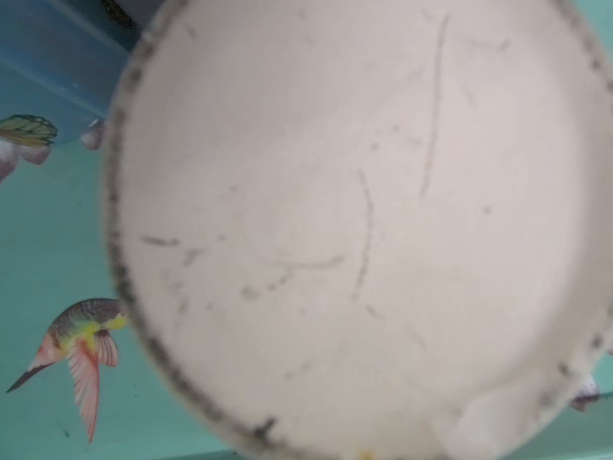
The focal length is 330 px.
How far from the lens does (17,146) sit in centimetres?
16.6

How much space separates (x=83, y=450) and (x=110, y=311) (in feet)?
0.171

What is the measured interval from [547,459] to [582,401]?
0.097 feet

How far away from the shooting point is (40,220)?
16.0 cm

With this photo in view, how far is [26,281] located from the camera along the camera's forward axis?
15.8 centimetres

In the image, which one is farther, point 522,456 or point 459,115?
point 522,456

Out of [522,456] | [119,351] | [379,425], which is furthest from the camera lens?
[119,351]

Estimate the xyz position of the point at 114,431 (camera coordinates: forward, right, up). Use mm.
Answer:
(145, -75, -76)

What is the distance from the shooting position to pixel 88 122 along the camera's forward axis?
15.4cm

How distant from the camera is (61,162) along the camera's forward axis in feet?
0.529

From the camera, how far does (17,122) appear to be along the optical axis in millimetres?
142

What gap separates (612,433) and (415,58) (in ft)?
0.473

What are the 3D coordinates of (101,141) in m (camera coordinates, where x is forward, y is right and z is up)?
(0.159, -0.085, 0.035)

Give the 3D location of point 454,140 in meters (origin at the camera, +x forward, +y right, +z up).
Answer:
(0.043, 0.021, 0.012)

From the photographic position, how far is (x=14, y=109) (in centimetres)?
13.5

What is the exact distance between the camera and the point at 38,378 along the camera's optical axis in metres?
0.153

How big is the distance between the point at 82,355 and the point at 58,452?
0.119 feet

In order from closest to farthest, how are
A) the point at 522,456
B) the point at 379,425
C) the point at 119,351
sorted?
1. the point at 379,425
2. the point at 522,456
3. the point at 119,351

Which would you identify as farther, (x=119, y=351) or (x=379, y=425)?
(x=119, y=351)

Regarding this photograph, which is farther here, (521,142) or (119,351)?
(119,351)

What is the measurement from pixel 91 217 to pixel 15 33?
8.7 centimetres

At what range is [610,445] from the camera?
9.7 cm

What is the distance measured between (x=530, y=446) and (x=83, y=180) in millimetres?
204
